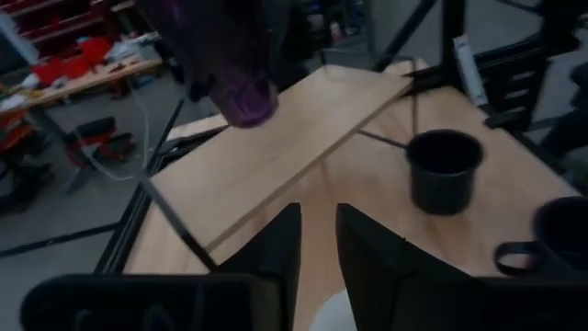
<question>teleop check: sideways distance from claw to the handle at column 509, row 248?
Options: left by 215 millimetres | right by 215 millimetres</question>
<answer>right by 215 millimetres</answer>
<question>Is the dark mug at column 444, row 151 at a distance of less than 700 millimetres from the tips of the gripper fingers?
Options: Yes | No</question>
<answer>Yes</answer>
<question>Can you tell how far the handle at column 509, row 248 is from the camera?
Options: 311 millimetres | 207 millimetres</question>
<answer>311 millimetres</answer>
<question>Compute the up-down displacement of the handle at column 509, row 248 from the gripper's pointing axis in the gripper's own frame.
Options: down by 131 millimetres | up by 131 millimetres</question>
<answer>down by 131 millimetres</answer>
